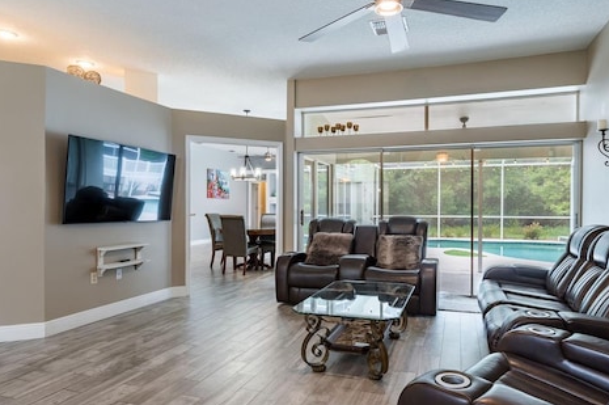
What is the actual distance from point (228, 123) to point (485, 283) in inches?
155

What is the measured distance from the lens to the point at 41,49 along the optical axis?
500cm

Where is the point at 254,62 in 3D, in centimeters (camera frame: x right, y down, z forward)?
(-64, -183, 526)

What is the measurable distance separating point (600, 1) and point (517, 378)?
3556 mm

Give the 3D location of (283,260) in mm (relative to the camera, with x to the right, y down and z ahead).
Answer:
(-254, 718, 4959)

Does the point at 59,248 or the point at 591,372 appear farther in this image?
the point at 59,248

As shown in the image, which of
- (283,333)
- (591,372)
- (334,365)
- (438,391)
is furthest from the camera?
(283,333)

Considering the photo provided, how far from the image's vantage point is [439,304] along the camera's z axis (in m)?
4.83

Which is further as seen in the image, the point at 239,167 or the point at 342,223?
the point at 239,167

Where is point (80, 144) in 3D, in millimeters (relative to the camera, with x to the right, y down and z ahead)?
(-2180, -561, 3991)

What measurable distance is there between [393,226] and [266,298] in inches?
75.7

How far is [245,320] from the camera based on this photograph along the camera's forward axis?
429cm

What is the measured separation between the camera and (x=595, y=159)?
4231 millimetres

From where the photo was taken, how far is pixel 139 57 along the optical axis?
5.16m

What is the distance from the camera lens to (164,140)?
5332 mm

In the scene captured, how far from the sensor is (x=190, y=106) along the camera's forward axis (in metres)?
7.85

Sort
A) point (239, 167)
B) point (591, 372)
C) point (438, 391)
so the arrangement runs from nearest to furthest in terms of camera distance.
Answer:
point (438, 391) → point (591, 372) → point (239, 167)

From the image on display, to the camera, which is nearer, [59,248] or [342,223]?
[59,248]

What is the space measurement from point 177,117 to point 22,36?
182 cm

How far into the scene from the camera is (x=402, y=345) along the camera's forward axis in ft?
11.4

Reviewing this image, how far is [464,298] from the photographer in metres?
5.17

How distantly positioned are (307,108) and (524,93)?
2927mm

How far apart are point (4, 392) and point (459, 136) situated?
5.19m
